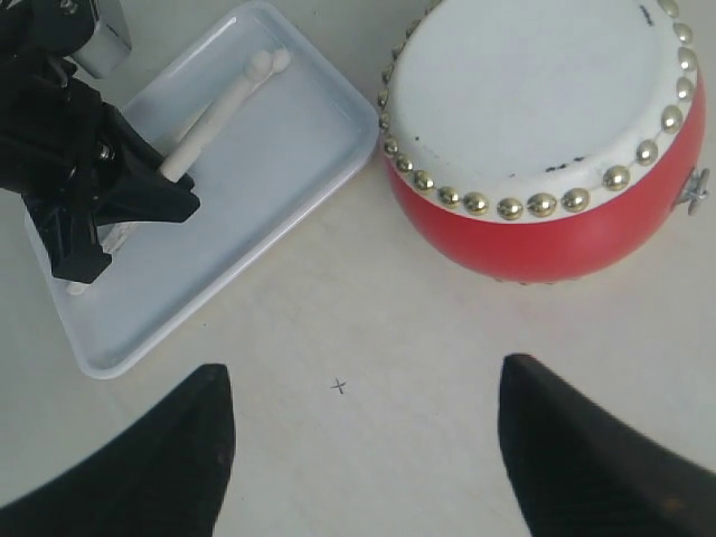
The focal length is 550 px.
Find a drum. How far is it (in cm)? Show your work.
Pixel: (543, 122)
Edge pixels: (382, 141), (702, 141)
Size in pixels = 702 - 382 = 320 px
Real size ≈ 12.5 cm
Distance = focal length × real size / size in pixels = 550 × 12.5 / 320 = 21.5 cm
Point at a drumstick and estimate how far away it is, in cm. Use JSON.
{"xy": [264, 64], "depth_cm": 40.2}
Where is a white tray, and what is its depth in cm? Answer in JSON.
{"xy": [302, 137], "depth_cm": 37.7}
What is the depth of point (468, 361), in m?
0.29
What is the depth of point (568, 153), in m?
0.20
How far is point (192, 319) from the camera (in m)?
0.36
